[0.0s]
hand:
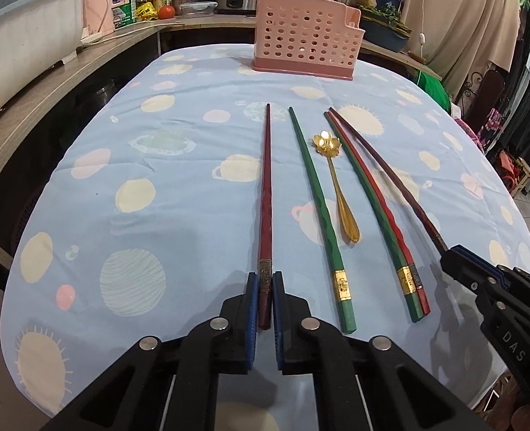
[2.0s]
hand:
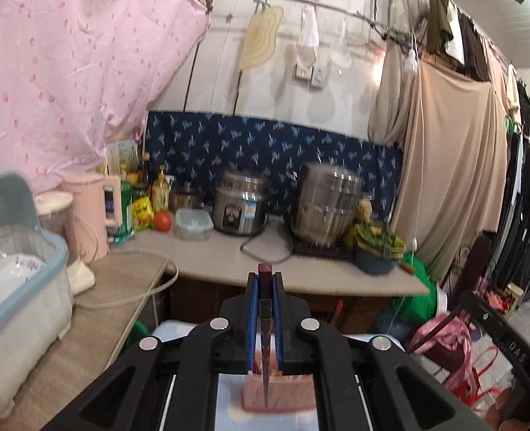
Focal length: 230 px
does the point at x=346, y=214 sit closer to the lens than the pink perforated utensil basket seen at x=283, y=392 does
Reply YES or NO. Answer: NO
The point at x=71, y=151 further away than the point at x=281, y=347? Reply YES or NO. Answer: YES
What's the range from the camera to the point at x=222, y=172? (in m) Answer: 0.979m
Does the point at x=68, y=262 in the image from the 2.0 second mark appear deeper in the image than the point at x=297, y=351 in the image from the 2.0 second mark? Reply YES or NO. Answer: YES
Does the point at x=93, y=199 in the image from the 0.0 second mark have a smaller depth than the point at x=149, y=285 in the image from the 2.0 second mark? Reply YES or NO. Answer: YES
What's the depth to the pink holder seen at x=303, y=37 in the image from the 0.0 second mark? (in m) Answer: 0.284m
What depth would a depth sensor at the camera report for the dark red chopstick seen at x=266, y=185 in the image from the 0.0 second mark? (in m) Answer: 0.173m
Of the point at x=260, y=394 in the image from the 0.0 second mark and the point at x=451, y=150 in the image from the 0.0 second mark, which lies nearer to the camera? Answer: The point at x=260, y=394 in the image from the 0.0 second mark
